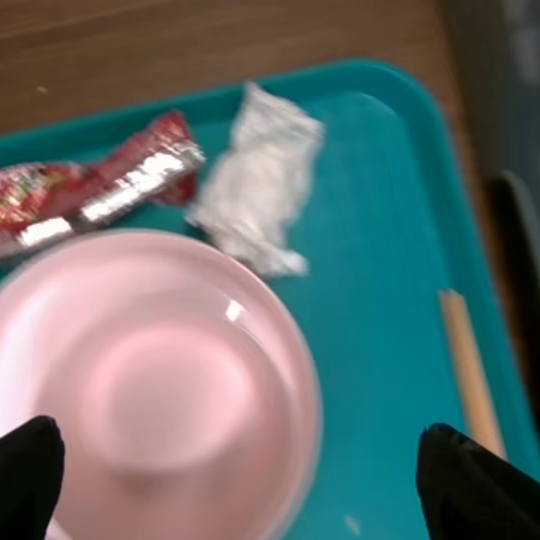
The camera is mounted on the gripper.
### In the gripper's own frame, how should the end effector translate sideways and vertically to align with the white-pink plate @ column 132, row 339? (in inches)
2.2 inches to the left, 2.8 inches down

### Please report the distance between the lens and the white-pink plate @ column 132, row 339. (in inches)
10.0 inches

